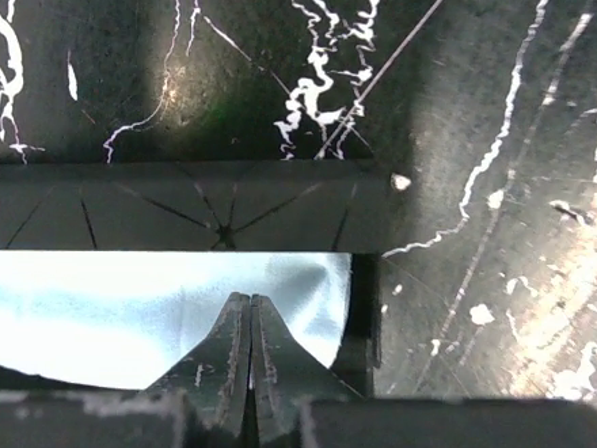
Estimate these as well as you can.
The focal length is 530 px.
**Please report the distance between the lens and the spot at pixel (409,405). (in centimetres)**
The camera is 3.5 centimetres from the spot at pixel (409,405).

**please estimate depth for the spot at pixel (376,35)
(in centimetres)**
Its depth is about 14.6 centimetres.

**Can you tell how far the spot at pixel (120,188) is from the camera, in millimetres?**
It's 135 millimetres away.

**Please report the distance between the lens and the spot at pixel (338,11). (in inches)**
Close to 5.7 inches.

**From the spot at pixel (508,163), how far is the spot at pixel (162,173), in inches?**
Estimated: 3.8 inches.

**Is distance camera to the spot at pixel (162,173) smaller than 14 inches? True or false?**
True

